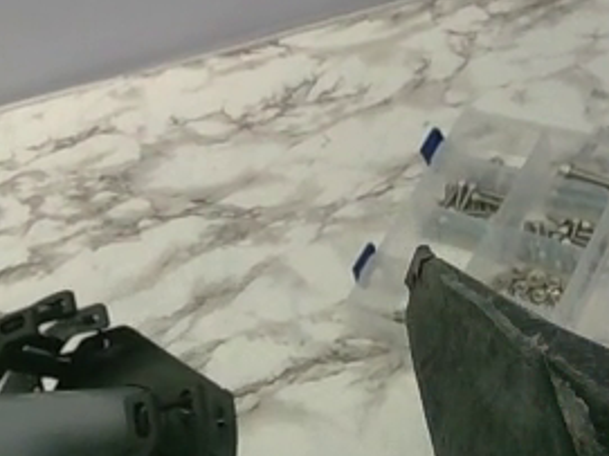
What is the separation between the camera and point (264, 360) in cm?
66.8

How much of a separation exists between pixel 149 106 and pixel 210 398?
630 millimetres

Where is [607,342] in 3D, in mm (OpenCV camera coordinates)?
(193, 72, 608)

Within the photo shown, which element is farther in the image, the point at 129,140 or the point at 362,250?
the point at 129,140

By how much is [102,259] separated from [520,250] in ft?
1.150

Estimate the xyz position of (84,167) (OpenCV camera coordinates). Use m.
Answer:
(-0.220, -0.060, 0.859)

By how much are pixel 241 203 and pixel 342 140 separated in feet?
0.345

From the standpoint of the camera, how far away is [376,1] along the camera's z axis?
2.936 ft

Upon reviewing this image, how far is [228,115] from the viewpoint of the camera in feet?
2.779

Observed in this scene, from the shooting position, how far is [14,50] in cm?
90.9

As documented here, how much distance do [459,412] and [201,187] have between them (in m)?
0.682

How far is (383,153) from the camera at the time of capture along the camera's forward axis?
2.511 feet

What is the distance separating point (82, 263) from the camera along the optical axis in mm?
778

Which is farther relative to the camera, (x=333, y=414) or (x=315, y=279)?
(x=315, y=279)

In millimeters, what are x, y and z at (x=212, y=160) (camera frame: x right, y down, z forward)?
(-86, -63, 814)

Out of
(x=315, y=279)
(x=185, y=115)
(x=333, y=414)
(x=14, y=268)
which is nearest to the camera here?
(x=333, y=414)

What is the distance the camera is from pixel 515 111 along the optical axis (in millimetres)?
755

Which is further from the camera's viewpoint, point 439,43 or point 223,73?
point 223,73

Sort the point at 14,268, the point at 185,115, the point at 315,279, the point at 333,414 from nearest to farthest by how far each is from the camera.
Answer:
1. the point at 333,414
2. the point at 315,279
3. the point at 14,268
4. the point at 185,115

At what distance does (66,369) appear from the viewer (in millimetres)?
335

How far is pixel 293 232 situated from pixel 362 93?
0.163 metres

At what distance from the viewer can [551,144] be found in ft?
2.353

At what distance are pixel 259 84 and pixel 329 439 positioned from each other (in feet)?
1.246
